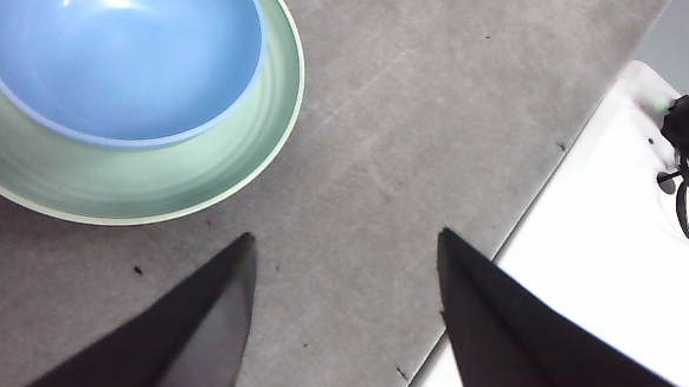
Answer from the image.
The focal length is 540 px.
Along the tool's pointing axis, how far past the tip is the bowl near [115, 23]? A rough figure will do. Something like 19cm.
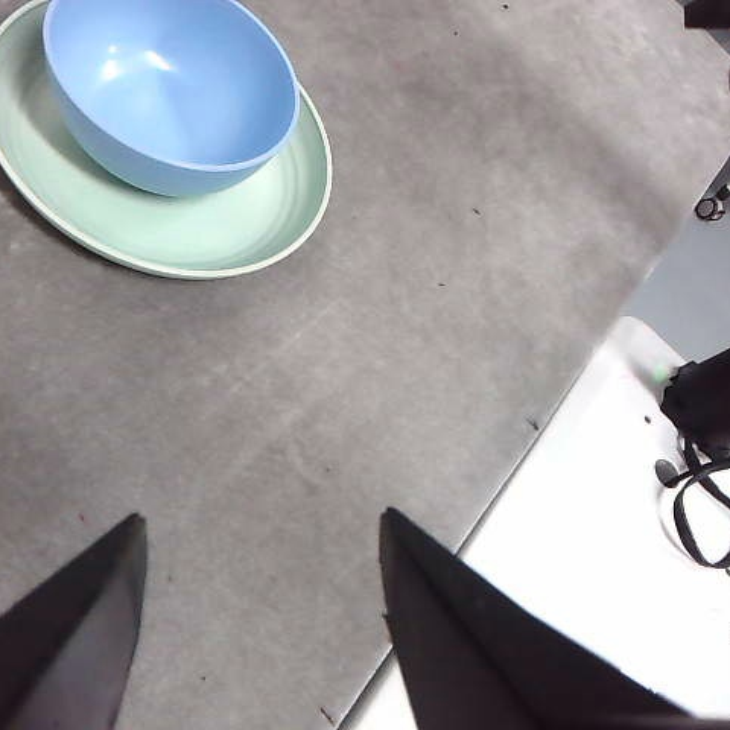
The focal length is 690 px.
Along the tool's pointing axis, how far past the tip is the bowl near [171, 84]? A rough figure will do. Something like 36cm.
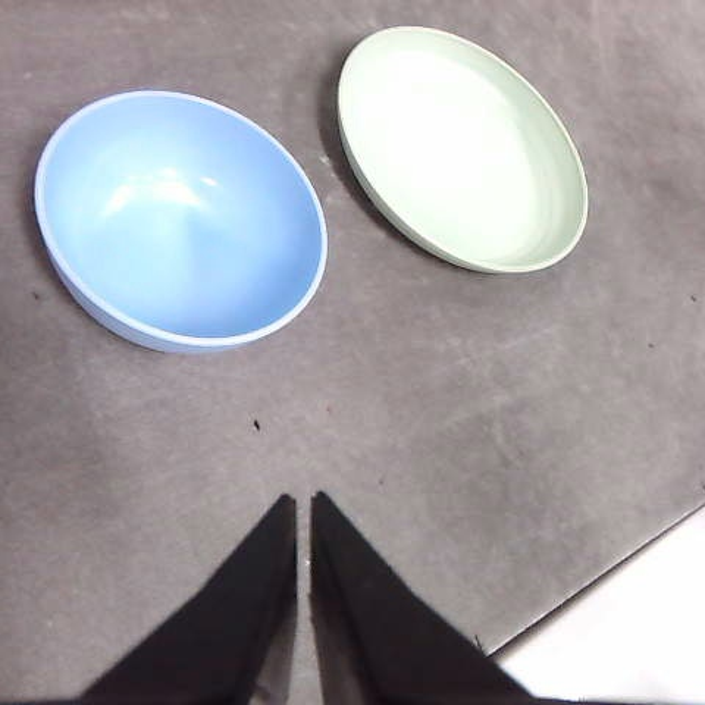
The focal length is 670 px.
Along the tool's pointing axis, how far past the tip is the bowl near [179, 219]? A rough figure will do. Something like 26cm.
